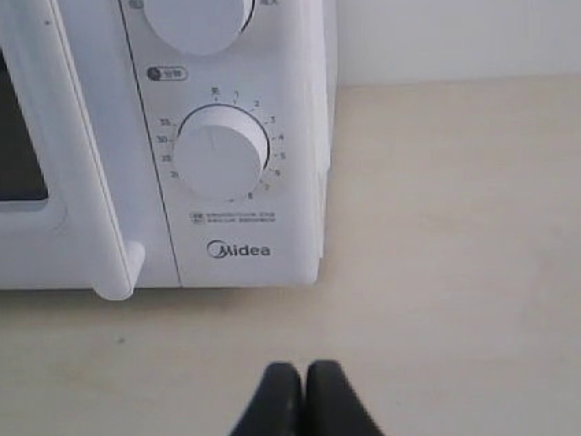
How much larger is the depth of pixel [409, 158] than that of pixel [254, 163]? 21.7 cm
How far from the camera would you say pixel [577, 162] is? 52.7 cm
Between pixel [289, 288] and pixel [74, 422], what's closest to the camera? pixel [74, 422]
